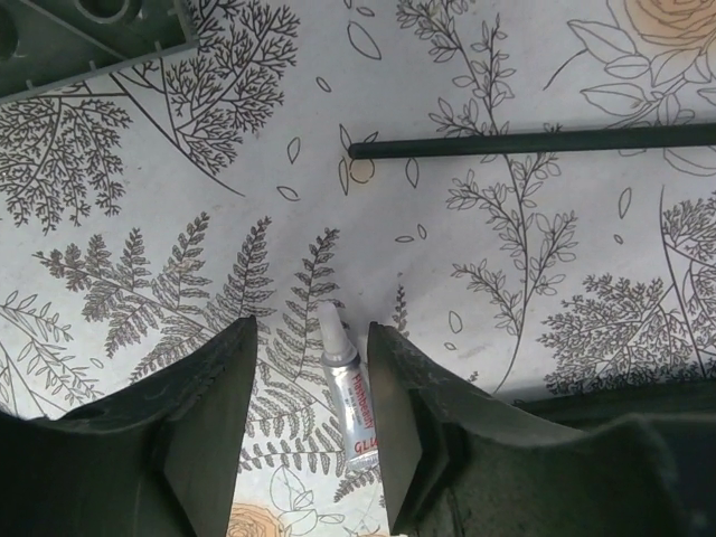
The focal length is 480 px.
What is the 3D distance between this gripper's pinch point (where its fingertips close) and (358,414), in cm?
3.2

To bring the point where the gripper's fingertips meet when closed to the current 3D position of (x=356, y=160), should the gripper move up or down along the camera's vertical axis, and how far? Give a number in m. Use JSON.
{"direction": "up", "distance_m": 0.050}

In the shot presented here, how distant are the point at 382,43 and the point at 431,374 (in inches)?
3.19

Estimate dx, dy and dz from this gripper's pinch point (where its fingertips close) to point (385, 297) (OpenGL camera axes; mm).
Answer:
(24, 11, -3)

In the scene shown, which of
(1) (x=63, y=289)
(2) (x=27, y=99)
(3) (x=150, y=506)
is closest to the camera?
(3) (x=150, y=506)

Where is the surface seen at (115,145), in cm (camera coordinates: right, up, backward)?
(-6.6, 3.3, -12.5)

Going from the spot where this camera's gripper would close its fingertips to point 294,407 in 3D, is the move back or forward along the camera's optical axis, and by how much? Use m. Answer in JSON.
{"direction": "forward", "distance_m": 0.019}

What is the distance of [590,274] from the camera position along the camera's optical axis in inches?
6.07

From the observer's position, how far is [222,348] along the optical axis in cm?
11.2

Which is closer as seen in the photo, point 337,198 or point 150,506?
point 150,506

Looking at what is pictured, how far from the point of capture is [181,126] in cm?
12.4

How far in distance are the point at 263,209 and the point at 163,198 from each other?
28 mm

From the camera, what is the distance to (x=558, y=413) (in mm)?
167

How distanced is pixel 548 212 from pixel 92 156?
129mm

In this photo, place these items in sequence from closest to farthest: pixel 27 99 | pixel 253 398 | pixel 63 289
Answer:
1. pixel 27 99
2. pixel 63 289
3. pixel 253 398

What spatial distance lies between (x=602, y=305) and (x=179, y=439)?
13.9cm

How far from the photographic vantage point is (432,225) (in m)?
0.142

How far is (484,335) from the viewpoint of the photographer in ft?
0.526

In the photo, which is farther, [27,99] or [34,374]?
[34,374]

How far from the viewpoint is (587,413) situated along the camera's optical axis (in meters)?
0.167

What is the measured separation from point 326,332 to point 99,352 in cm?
7.6

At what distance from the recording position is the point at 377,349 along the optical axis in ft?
0.403

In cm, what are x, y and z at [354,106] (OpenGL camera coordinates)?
(-0.1, 4.2, -12.6)

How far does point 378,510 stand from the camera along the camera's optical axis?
0.193 metres

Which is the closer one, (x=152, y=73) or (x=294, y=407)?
(x=152, y=73)

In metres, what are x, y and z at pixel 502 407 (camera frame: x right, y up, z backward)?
(0.024, -0.024, -0.084)

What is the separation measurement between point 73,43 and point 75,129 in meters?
0.024
